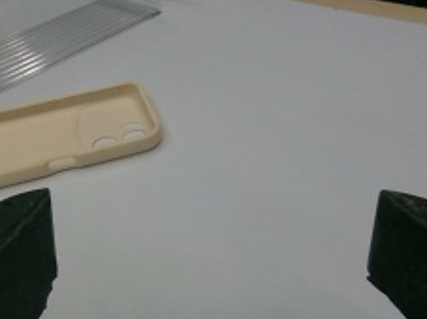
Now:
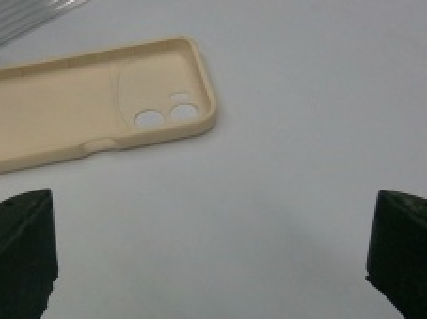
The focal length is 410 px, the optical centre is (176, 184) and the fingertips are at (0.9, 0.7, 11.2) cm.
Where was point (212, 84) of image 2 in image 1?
[156, 113]
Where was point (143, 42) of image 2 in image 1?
[98, 88]
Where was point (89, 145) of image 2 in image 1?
[53, 164]
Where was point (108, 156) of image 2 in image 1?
[70, 173]
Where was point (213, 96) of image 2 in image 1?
[157, 120]
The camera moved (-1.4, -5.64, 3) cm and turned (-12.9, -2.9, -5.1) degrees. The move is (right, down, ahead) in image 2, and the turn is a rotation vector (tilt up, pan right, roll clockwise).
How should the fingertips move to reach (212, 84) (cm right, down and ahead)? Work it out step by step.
In image 1: (156, 113)
Lens distortion: small
With the camera's turn undone = (156, 113) rotated by (12.9, 2.9, 5.1) degrees = (187, 12)
Shift in y = 12 - 84 = -72 px
Pixels from centre = 12 - 184 = -172 px
Depth = (focal length * move down - pixels from centre * move ahead) / shift = (410 * (-5.64) - (-172) * 3) / (-72) = (-2312.4 - (-516)) / (-72) = -1796.4 / (-72) = 25.0 cm
Right of the camera = (x - centre x) * depth / focal length = (212 - 176) * 25.0 / 410 = 2.2 cm
Down from the camera = (y - centre y) * depth / focal length = (84 - 184) * 25.0 / 410 = -6.1 cm
From the fingertips = (right, down, depth) - fingertips = (2.2, -6.1, 25.0) - (0.9, 0.7, 11.2) = (1.3, -6.8, 13.8) cm
Between the fingers? no
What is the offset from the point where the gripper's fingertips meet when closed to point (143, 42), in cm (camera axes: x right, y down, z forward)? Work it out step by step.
In image 1: (98, 88)
Lens distortion: small
With the camera's turn undone = (98, 88) rotated by (12.9, 2.9, 5.1) degrees = (127, -22)
Shift in y = -22 - 42 = -64 px
Pixels from centre = -22 - 184 = -206 px
Depth = (focal length * move down - pixels from centre * move ahead) / shift = (410 * (-5.64) - (-206) * 3) / (-64) = (-2312.4 - (-618)) / (-64) = -1694.4 / (-64) = 26.5 cm
Right of the camera = (x - centre x) * depth / focal length = (143 - 176) * 26.5 / 410 = -2.1 cm
Down from the camera = (y - centre y) * depth / focal length = (42 - 184) * 26.5 / 410 = -9.2 cm
From the fingertips = (right, down, depth) - fingertips = (-2.1, -9.2, 26.5) - (0.9, 0.7, 11.2) = (-3.0, -9.9, 15.3) cm
Between the fingers? no
